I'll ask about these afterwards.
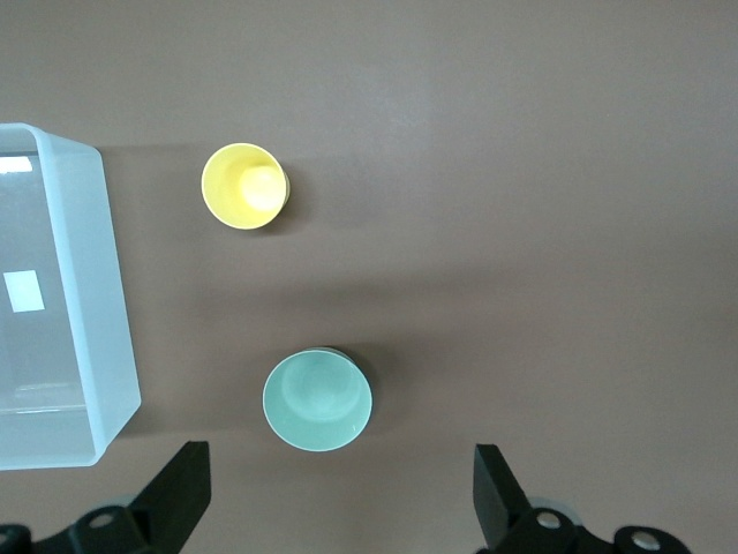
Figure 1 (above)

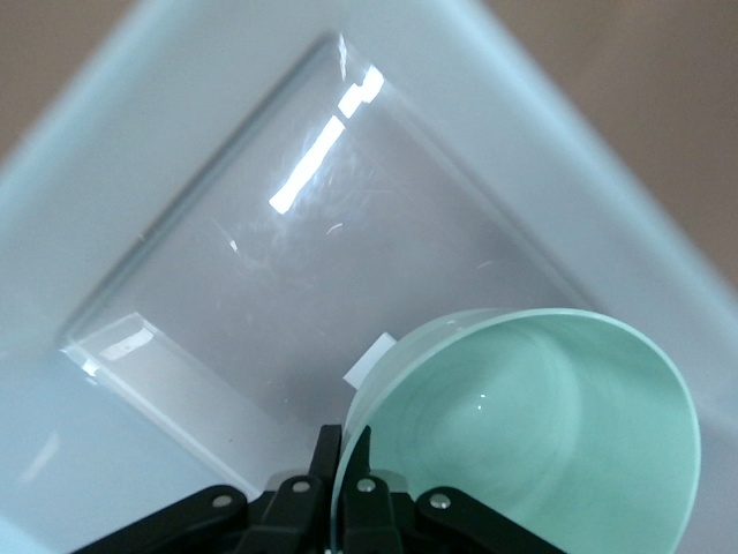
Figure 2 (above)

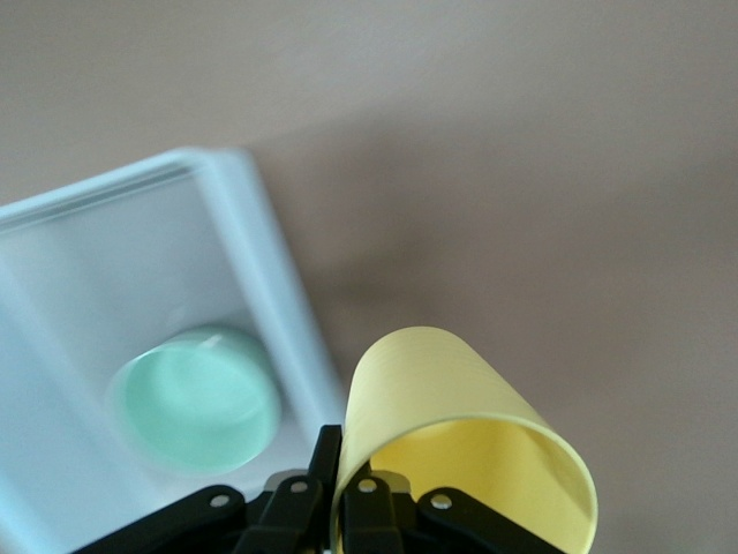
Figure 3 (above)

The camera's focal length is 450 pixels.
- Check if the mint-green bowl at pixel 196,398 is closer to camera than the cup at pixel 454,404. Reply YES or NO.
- NO.
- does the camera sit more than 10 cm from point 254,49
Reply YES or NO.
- YES.
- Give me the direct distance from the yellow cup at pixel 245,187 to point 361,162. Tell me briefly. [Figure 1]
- About 12.8 cm apart.
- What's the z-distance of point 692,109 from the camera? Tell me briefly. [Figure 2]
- About 23.0 cm from the camera.
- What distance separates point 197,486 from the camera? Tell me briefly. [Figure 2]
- Roughly 25.9 cm.
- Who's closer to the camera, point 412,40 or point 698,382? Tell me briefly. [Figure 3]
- Point 412,40.
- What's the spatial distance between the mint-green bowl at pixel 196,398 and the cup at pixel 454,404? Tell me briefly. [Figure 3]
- roughly 31.7 cm
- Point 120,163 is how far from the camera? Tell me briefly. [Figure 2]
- I'd say 23.2 cm.
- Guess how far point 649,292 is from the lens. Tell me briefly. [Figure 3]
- 36.1 cm.
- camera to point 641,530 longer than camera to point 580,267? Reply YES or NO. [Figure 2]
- NO.
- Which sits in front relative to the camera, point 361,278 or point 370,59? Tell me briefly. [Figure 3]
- Point 370,59 is the nearer one.
